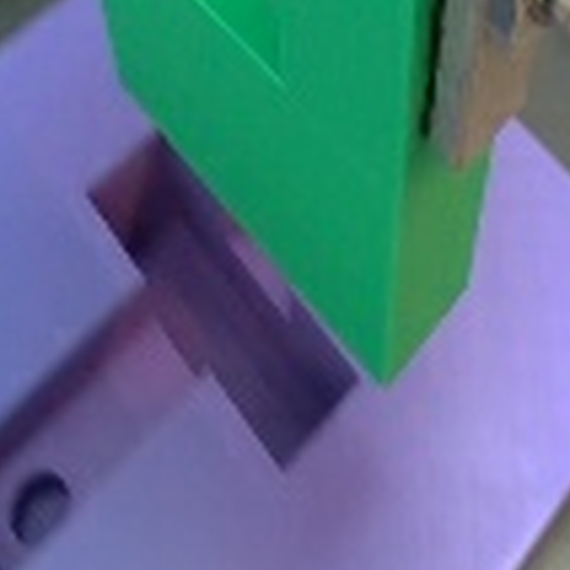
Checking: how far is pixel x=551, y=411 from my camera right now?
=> 262 mm.
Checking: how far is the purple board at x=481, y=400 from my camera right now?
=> 265 mm.
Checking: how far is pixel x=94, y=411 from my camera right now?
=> 289 mm.
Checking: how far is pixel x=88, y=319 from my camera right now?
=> 278 mm.
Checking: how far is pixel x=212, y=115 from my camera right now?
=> 197 mm.
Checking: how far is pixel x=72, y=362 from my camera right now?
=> 277 mm.
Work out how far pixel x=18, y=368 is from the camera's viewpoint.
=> 272 mm.
